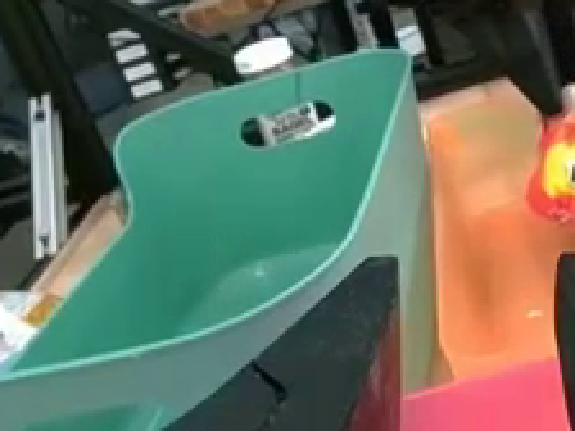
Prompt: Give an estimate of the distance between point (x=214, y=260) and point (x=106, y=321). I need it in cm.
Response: 8.1 centimetres

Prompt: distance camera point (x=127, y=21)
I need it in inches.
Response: 31.4 inches

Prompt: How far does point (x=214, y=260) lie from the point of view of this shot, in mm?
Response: 515 millimetres

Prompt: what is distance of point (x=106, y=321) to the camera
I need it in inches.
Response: 18.1 inches

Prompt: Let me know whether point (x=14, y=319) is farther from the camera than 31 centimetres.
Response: Yes

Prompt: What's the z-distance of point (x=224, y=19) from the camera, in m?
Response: 1.678 metres

